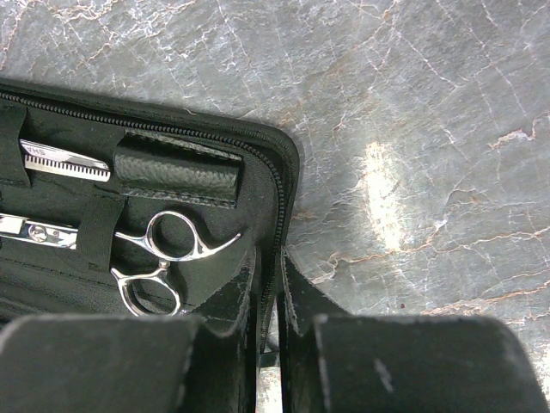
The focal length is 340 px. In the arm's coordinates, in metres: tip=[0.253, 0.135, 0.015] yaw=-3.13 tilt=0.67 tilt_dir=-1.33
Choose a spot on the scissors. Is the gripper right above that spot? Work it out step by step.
Scissors: at (20, 228)
Where the gripper would land: (272, 248)
Error right in the picture ~ -0.120 m
Error up in the picture ~ 0.009 m
Picture right, in the arm's axes = (cos(yaw), sin(yaw)) = (cos(-3.13), sin(-3.13)) = (-1.000, -0.012)
Picture up, in the arm's axes = (-sin(yaw), cos(yaw)) = (0.012, -1.000)
Move = error right * picture right + error up * picture up = -0.120 * (-1.000, -0.012) + 0.009 * (0.012, -1.000) = (0.120, -0.008) m
Target = tip + move = (0.253, 0.135) + (0.120, -0.008) = (0.373, 0.127) m
Length of the move = sqrt(0.120**2 + (-0.008)**2) = 0.120 m
Lined up (within 0.02 m)? 0.120 >= 0.02, so no
